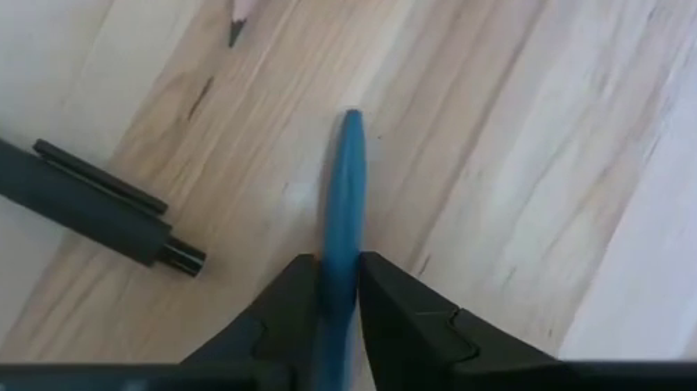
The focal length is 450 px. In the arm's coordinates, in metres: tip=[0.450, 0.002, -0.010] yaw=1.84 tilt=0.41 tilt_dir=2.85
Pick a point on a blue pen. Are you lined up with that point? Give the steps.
Blue pen: pixel (343, 203)
Where the gripper would land: (337, 266)
Error right in the picture ≈ 0.001 m
Error up in the picture ≈ 0.016 m
Picture right, in the arm's axes = (cos(yaw), sin(yaw)) = (cos(1.84), sin(1.84)) = (-0.266, 0.964)
Picture up, in the arm's axes = (-sin(yaw), cos(yaw)) = (-0.964, -0.266)
Move = error right × picture right + error up × picture up = 0.001 × (-0.266, 0.964) + 0.016 × (-0.964, -0.266) = (-0.016, -0.003) m
Target = tip + move = (0.450, 0.002) + (-0.016, -0.003) = (0.434, -0.001) m
Distance to move = √((-0.016)² + (-0.003)²) = 0.016 m
Lined up (within 0.02 m)? 0.016 < 0.02, so yes
